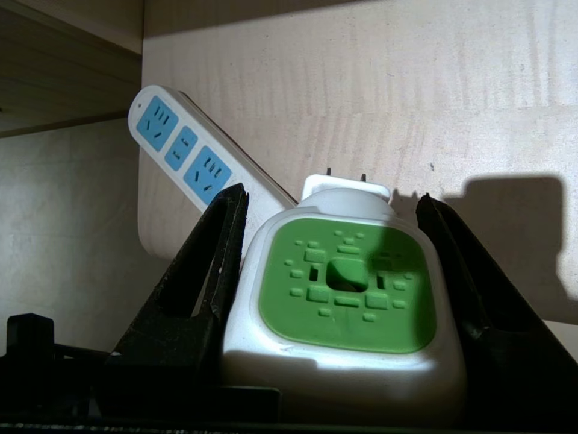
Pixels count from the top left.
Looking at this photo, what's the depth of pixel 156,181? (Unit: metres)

0.376 m

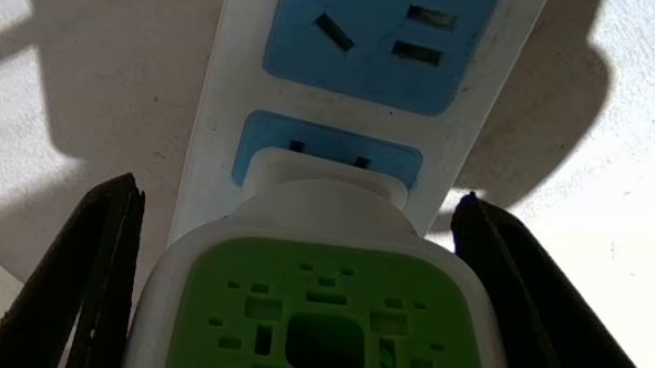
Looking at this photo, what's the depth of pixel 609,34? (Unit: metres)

0.151 m

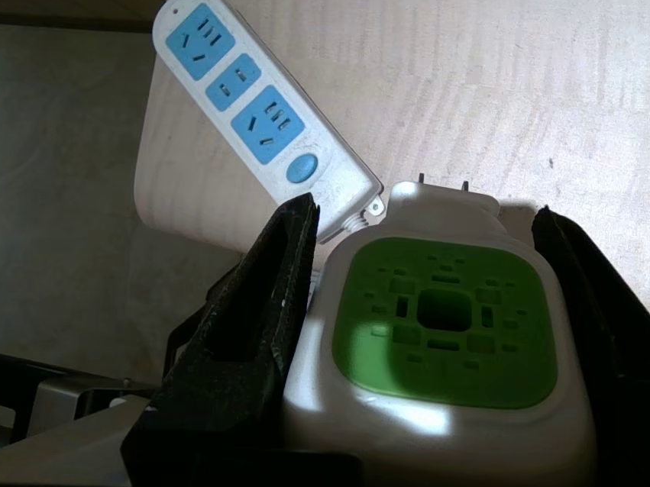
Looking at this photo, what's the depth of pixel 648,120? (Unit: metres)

0.248 m

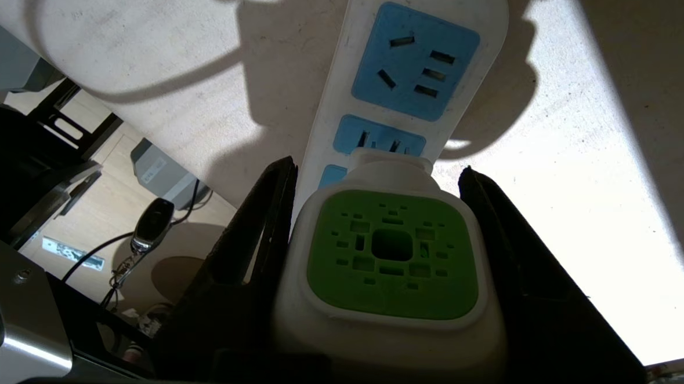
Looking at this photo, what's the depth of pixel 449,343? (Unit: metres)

0.071 m

